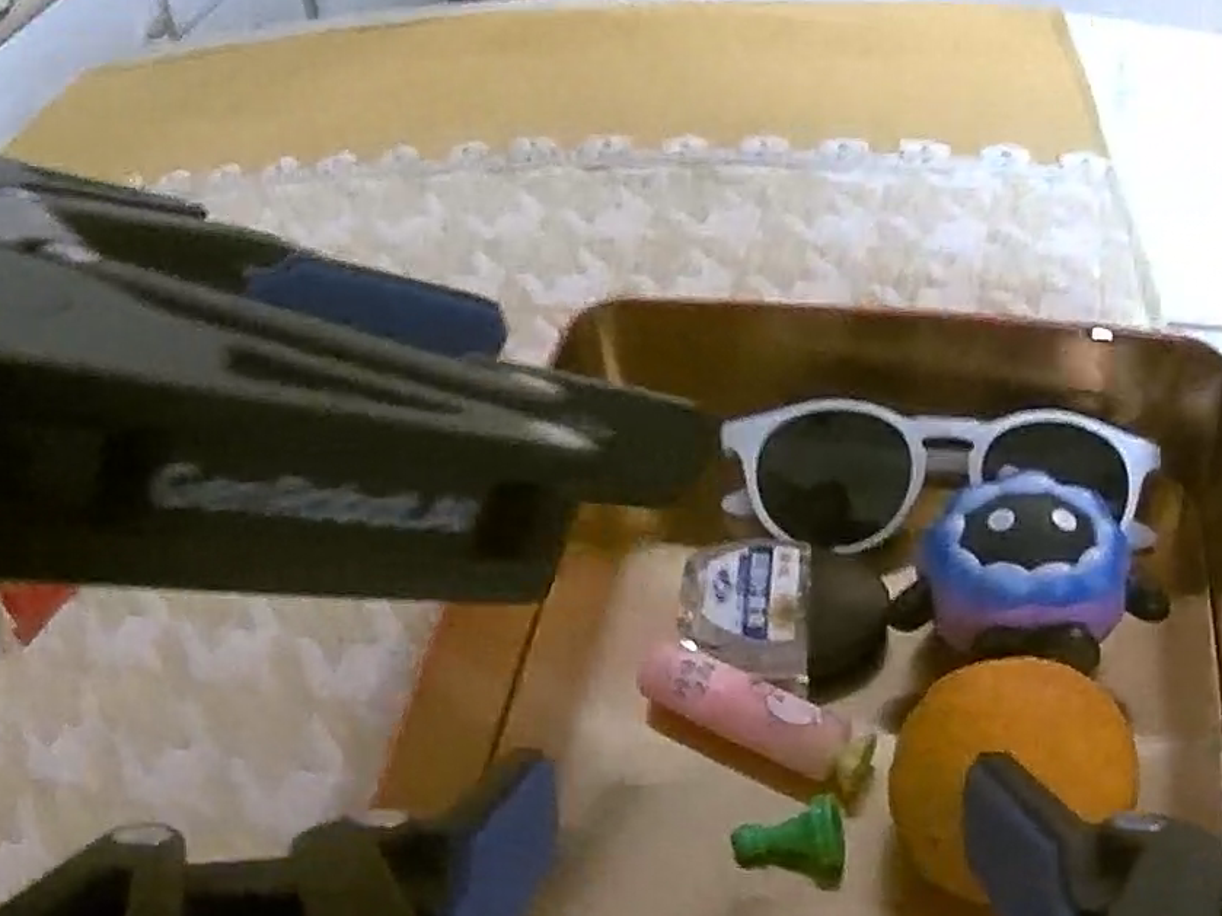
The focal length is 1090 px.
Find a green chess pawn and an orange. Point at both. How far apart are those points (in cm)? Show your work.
Green chess pawn: pixel (807, 845), depth ≈ 23.7 cm
Orange: pixel (1043, 712), depth ≈ 21.1 cm
Offset in the image plane ≈ 5.8 cm
Depth offset = 23.7 − 21.1 = 2.6 cm
Distance = √(offset in the image plane² + depth offset²) = √(5.8² + 2.6²) = 6.4 cm
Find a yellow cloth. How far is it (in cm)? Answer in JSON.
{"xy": [718, 69], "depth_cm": 50.6}
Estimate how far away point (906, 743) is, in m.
0.22
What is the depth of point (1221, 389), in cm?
26.4
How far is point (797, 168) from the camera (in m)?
0.44
